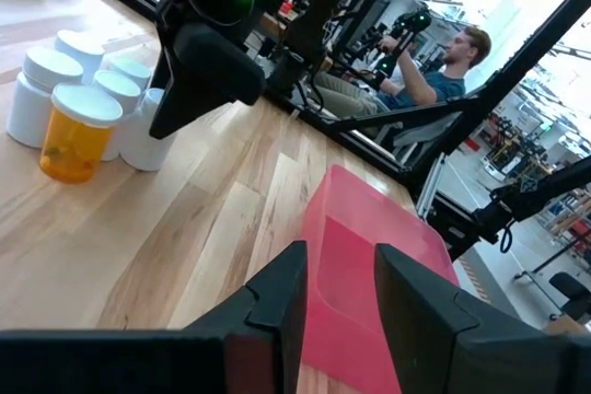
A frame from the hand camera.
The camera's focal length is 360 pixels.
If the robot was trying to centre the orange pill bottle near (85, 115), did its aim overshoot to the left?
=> no
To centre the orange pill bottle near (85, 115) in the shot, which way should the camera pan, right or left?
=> left
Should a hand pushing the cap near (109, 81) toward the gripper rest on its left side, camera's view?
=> yes
